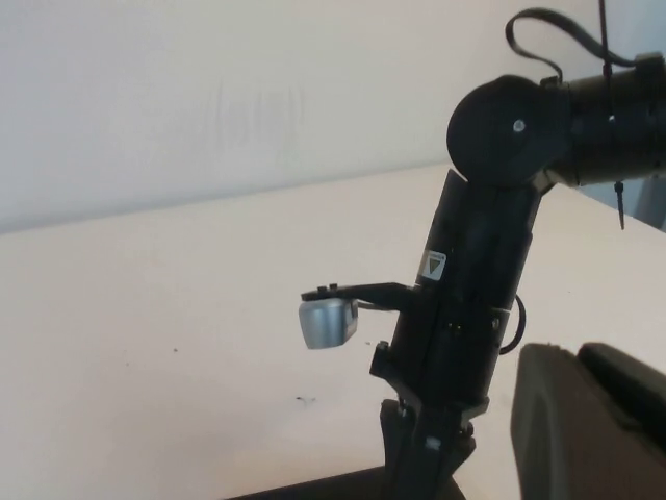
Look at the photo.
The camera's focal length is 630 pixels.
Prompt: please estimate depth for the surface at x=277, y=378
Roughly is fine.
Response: 55 centimeters

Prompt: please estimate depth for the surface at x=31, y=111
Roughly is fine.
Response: 71 centimeters

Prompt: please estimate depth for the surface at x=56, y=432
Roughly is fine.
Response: 49 centimeters

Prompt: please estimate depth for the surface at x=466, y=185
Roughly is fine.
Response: 34 centimeters

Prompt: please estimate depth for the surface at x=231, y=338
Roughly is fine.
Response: 59 centimeters

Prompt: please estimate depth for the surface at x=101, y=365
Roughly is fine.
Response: 56 centimeters

